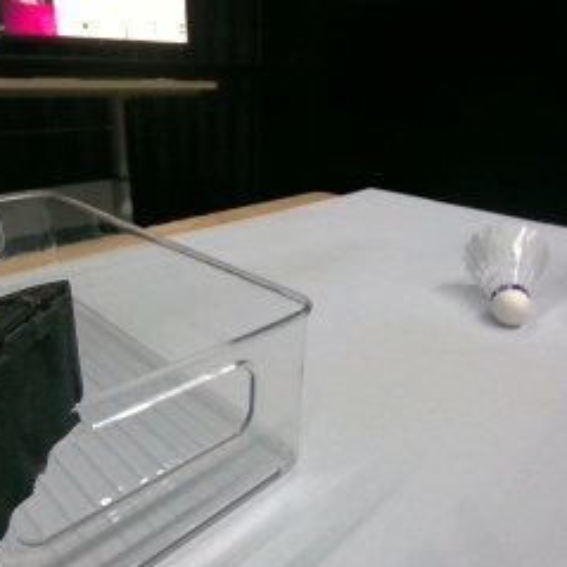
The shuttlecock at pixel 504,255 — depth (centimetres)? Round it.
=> 39 cm
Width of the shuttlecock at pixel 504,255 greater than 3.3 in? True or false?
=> False
